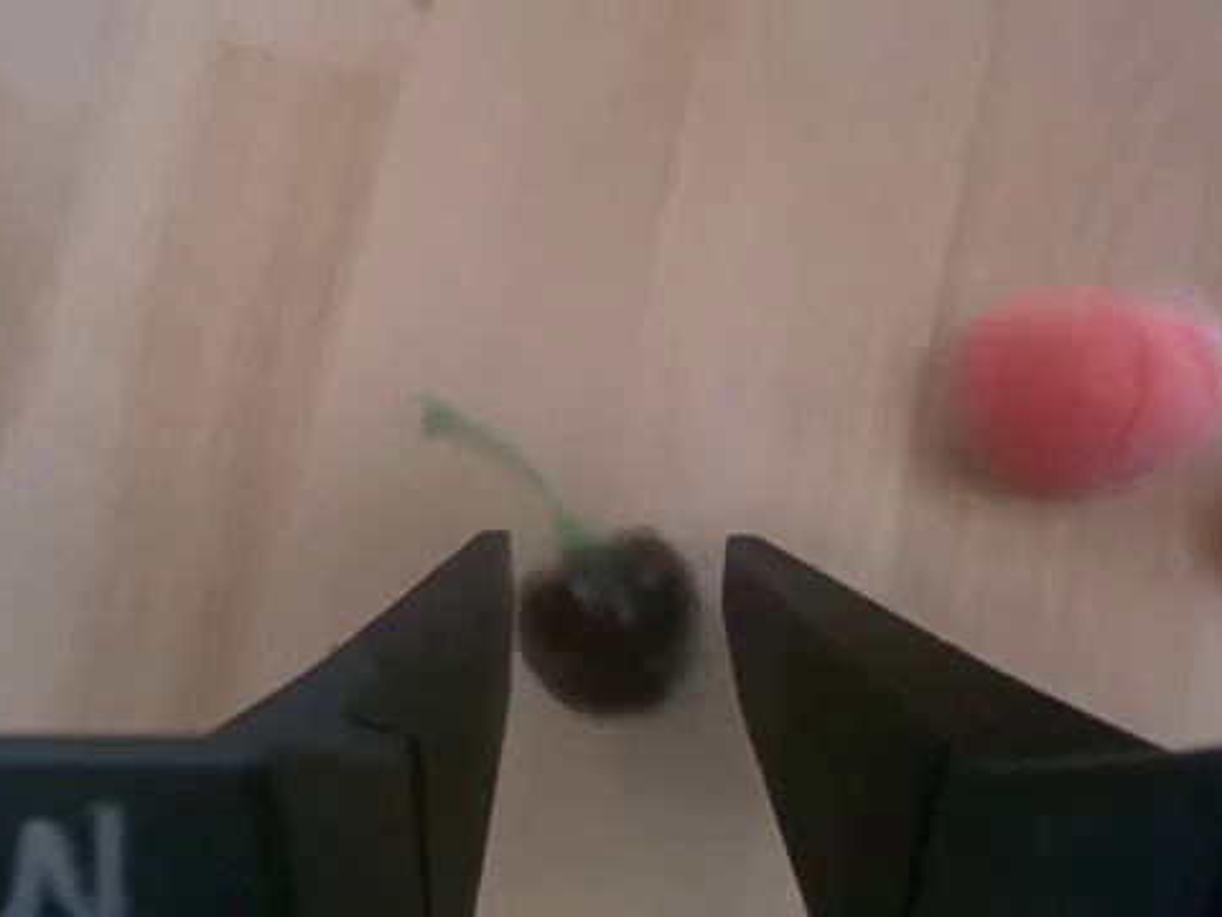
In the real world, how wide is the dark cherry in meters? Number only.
0.024
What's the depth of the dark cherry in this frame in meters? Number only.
0.104
